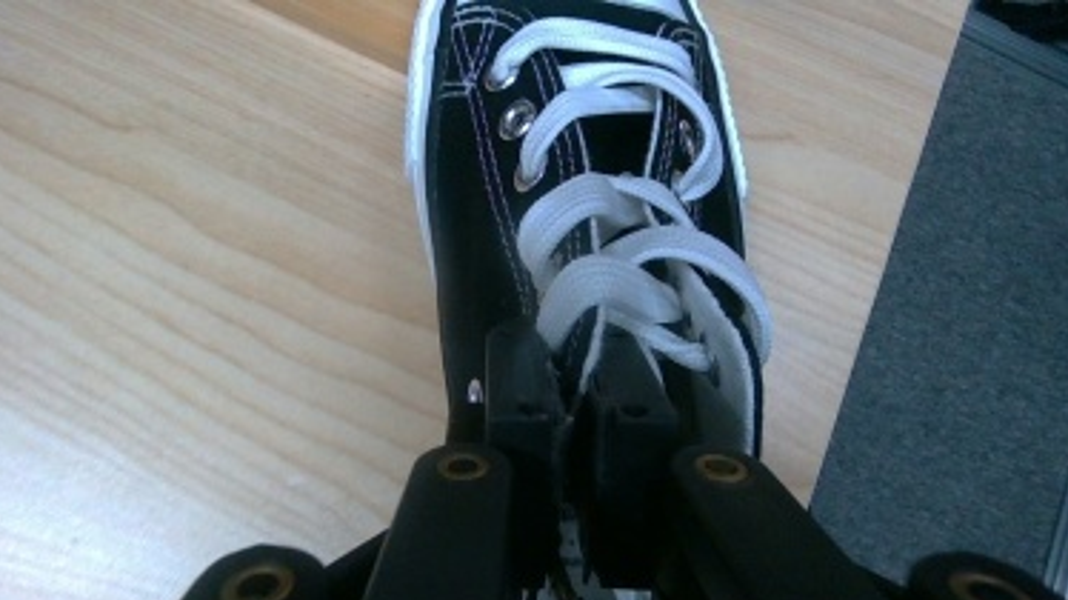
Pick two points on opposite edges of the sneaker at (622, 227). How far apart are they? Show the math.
Actual size: about 8.4 cm
Edges: (421, 227), (741, 227)
Apparent size = 741 - 421 = 320 px
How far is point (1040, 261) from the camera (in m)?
0.913
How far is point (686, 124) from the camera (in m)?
0.157
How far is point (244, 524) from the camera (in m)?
0.163
